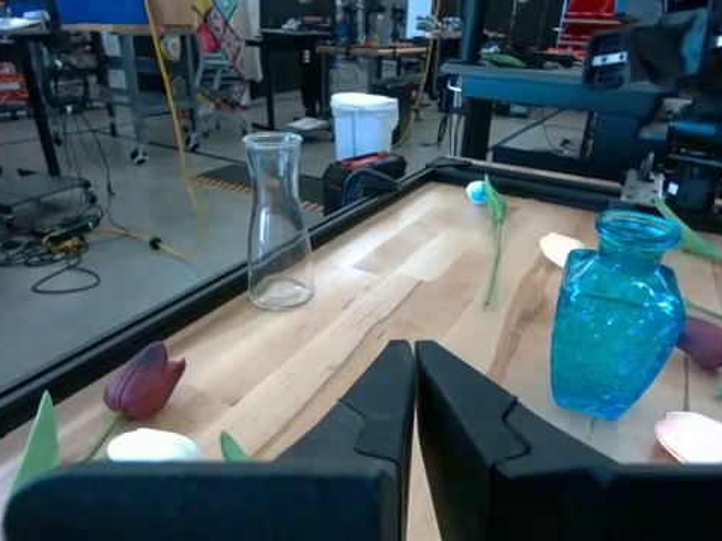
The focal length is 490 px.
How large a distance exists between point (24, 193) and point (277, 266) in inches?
122.23

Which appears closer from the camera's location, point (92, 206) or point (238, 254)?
point (238, 254)

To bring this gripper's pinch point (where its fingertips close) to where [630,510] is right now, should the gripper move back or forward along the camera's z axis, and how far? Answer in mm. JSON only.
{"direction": "back", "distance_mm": 74}

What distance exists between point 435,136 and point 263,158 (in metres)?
4.354

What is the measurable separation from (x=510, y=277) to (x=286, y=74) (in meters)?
4.996

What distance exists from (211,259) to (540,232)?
202.2 centimetres

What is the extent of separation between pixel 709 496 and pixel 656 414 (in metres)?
0.340

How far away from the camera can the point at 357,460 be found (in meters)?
0.057

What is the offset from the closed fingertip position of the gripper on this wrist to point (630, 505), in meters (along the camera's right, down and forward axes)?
(0.008, -0.003, -0.075)

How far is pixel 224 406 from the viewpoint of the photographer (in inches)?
12.43

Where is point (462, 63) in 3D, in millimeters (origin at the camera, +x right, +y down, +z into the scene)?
(229, -466, 1093)

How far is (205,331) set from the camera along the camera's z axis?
39.1 cm

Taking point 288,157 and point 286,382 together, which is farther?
point 288,157

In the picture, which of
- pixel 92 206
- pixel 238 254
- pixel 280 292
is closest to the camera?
pixel 280 292

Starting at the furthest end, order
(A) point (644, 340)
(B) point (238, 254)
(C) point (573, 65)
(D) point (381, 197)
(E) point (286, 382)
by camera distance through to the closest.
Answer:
1. (B) point (238, 254)
2. (C) point (573, 65)
3. (D) point (381, 197)
4. (E) point (286, 382)
5. (A) point (644, 340)

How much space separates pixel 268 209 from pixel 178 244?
7.565 feet

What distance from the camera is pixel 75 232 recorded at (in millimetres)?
2597

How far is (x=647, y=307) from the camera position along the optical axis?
27.4 centimetres

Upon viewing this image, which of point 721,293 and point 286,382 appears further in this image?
point 721,293

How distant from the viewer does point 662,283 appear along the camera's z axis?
0.279m

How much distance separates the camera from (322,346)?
1.240ft

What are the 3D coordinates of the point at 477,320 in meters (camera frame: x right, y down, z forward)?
(0.100, 0.043, 0.415)

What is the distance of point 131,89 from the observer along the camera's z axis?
3.697 metres

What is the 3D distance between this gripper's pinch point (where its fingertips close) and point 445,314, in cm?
32.1

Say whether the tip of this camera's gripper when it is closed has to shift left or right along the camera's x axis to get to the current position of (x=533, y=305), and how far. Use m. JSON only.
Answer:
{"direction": "right", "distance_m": 0.145}

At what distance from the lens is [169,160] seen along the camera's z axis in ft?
12.966

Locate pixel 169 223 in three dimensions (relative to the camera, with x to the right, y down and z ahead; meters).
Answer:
(-1.086, -0.268, 2.778)
